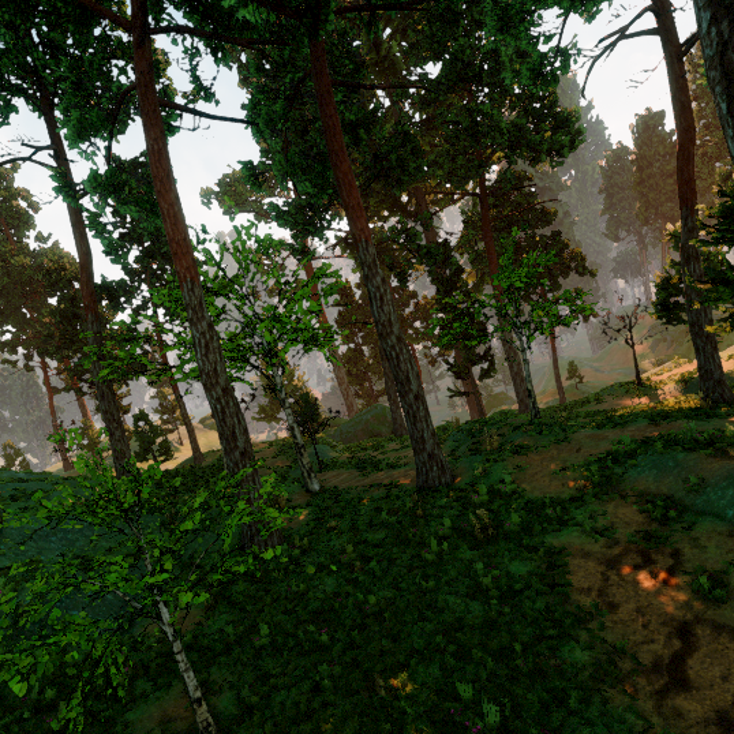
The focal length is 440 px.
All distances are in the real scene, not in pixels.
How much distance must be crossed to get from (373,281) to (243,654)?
11.5 metres

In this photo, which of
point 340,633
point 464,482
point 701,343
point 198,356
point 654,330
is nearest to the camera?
point 340,633

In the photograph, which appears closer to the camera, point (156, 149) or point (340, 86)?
point (156, 149)

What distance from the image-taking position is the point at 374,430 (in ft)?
133

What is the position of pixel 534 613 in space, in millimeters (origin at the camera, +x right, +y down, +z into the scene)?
(3100, 4625, 8247)

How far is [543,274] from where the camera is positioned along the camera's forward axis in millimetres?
42352

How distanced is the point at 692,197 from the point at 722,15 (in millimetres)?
17084

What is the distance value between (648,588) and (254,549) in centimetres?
701

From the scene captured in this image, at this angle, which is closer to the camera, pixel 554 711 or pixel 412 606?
pixel 554 711

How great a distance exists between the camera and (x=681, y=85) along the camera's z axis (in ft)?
54.5

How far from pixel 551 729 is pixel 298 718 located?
12.8ft

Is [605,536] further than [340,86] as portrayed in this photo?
No

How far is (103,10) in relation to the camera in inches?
529

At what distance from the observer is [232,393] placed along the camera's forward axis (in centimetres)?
1395

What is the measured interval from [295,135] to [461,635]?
29073 millimetres

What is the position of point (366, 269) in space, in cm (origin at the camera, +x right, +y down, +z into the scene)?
(-8, -342, 1556)

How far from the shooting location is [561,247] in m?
41.0

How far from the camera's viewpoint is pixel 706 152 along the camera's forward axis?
5803cm

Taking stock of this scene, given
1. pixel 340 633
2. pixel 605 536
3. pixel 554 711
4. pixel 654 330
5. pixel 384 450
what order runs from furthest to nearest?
pixel 654 330 → pixel 384 450 → pixel 605 536 → pixel 340 633 → pixel 554 711

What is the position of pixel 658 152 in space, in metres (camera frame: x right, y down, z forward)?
(44.74, -33.07, 71.52)

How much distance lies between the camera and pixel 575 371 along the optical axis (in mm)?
52935

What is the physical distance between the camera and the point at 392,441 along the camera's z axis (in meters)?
29.1

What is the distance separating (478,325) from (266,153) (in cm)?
2135
